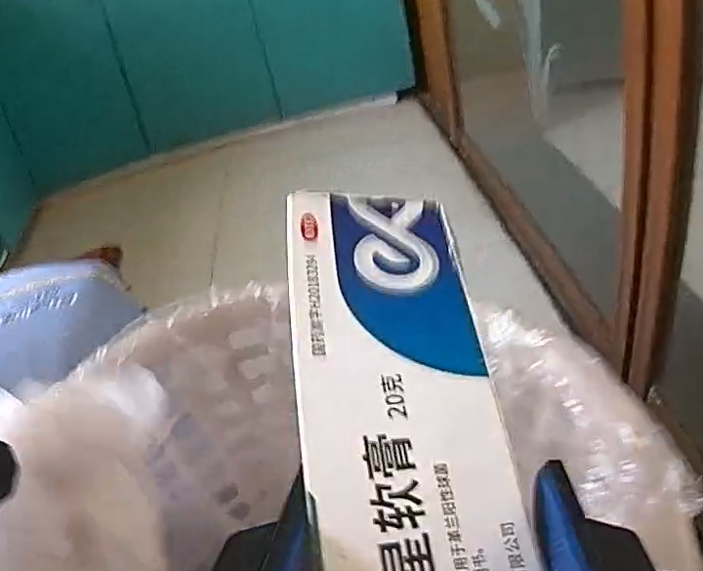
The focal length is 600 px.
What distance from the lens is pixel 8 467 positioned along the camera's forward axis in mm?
140

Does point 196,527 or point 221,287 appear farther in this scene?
point 221,287

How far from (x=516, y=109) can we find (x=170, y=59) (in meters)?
1.129

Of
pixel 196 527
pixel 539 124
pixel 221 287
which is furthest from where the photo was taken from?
pixel 221 287

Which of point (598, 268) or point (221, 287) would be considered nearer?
point (598, 268)

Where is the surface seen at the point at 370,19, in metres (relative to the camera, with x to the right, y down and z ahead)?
(0.037, -0.800, 1.681)

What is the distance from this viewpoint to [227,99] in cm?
176.2

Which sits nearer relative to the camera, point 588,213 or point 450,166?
point 588,213

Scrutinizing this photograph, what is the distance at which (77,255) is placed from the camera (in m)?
1.519

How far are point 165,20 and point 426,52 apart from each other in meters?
0.780

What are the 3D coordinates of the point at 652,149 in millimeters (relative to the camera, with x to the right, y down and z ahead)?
(298, -142, 541)

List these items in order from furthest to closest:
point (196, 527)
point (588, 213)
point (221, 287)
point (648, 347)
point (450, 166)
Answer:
point (450, 166)
point (221, 287)
point (588, 213)
point (648, 347)
point (196, 527)

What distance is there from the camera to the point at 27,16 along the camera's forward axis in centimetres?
148.6

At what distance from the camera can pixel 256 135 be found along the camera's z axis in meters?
1.850

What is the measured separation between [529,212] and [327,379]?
103.0 cm

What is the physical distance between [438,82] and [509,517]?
1594mm

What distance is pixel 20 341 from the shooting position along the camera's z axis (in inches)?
15.96

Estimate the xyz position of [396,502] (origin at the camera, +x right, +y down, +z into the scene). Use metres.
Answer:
(0.008, 0.040, 0.107)

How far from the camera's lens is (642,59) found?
50.0cm

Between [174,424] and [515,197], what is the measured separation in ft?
3.201

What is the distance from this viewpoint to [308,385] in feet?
0.397

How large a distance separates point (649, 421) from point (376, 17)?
172.4 cm

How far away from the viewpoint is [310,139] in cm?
175.5
